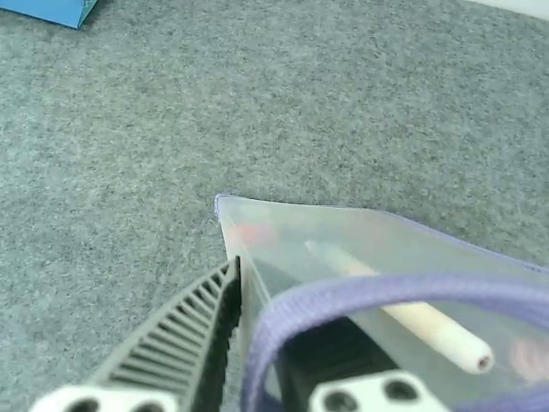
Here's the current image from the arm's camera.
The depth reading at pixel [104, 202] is eleven inches.
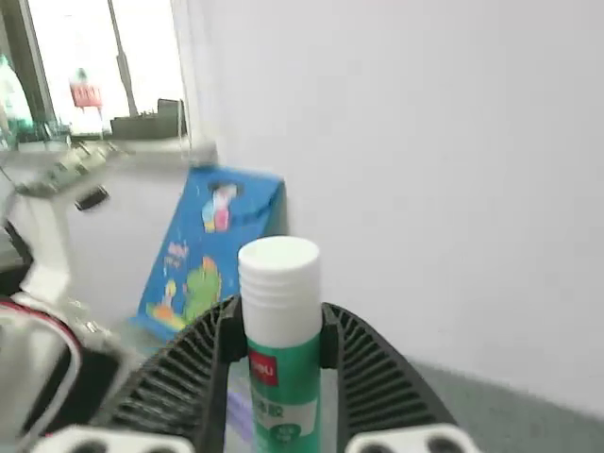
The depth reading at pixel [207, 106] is twenty-six inches.
